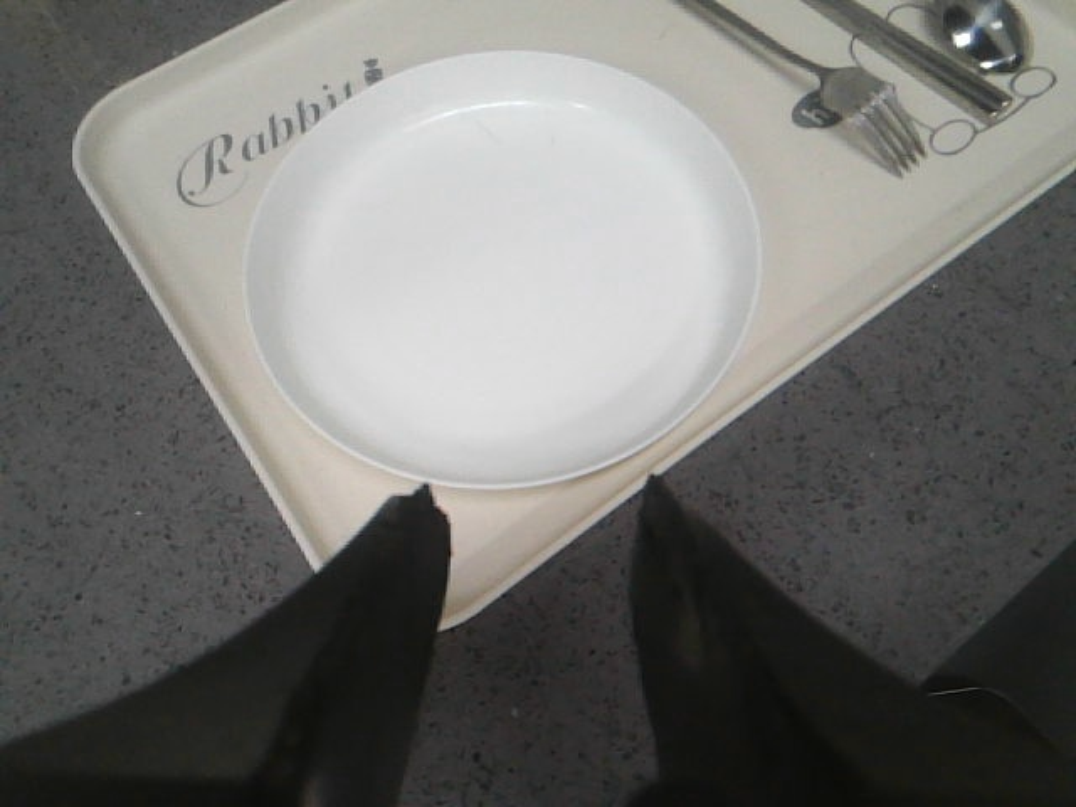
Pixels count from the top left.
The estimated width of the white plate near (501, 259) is 0.184 meters.
